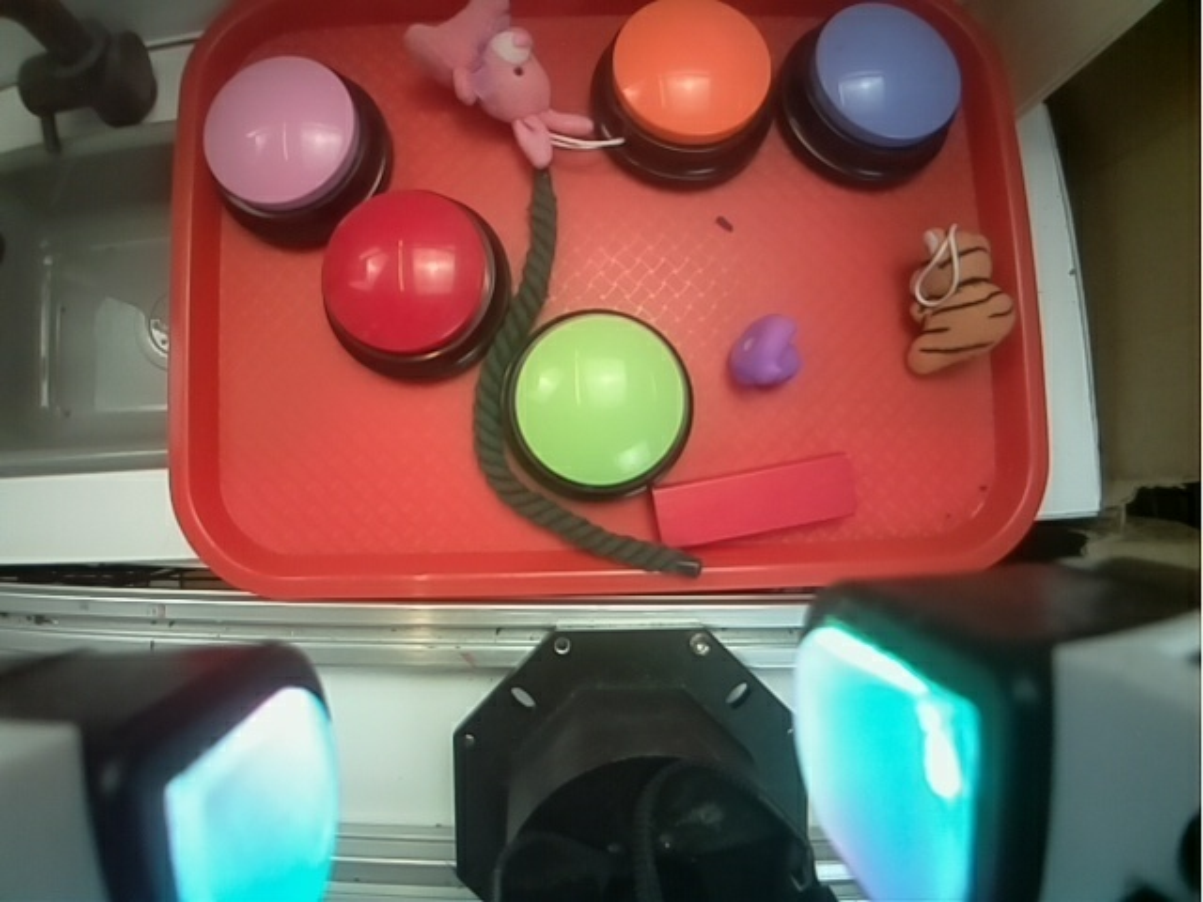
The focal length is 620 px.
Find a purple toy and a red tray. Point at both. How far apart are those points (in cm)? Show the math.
Purple toy: pixel (762, 357), depth ≈ 26.7 cm
Red tray: pixel (328, 480), depth ≈ 29.0 cm
Gap in the image plane ≈ 20.4 cm
Depth gap = 29.0 - 26.7 = 2.3 cm
Straight-line distance = √(gap in the image plane² + depth gap²) = √(20.4² + 2.3²) = 20.5 cm
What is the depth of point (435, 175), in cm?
29.6
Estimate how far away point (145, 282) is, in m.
0.29
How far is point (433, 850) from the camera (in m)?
0.28
